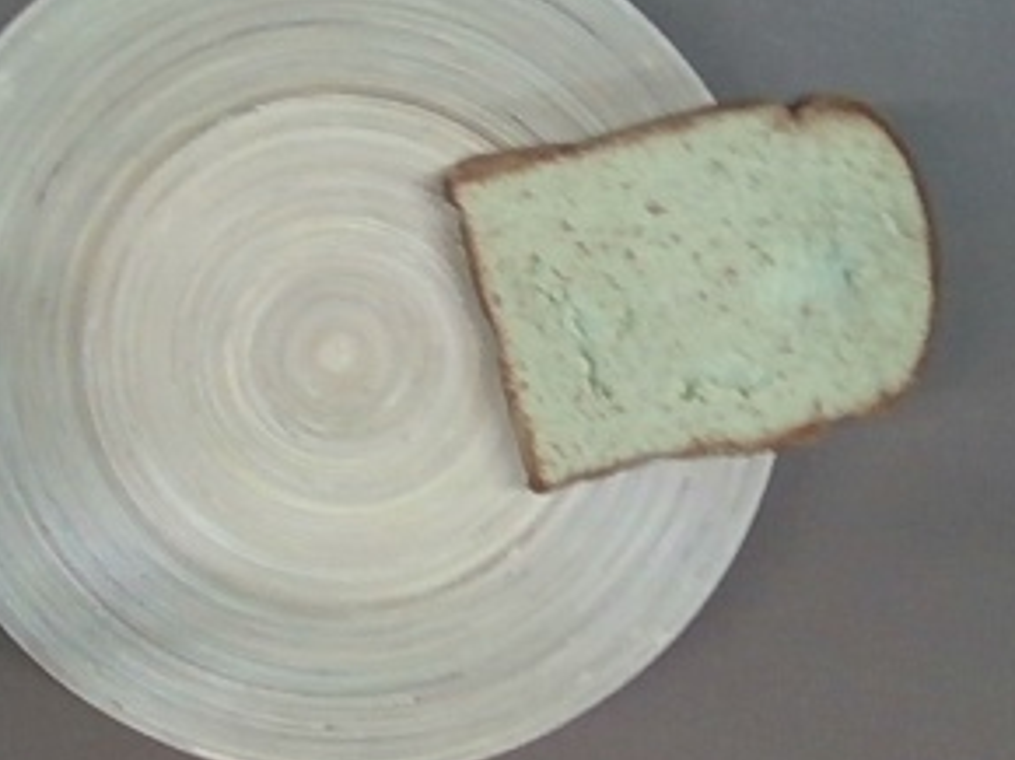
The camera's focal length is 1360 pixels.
**Question:** Measure the width of the bread from the image. Give it in m. Just the number.
**Answer:** 0.138

**Question:** Need depth of the bread from the camera. Give it in m. Just the number.
**Answer:** 0.429

**Question:** So how far is the bread near (x=705, y=281) from the plate near (x=208, y=436), in m? Just the number.
**Answer:** 0.183

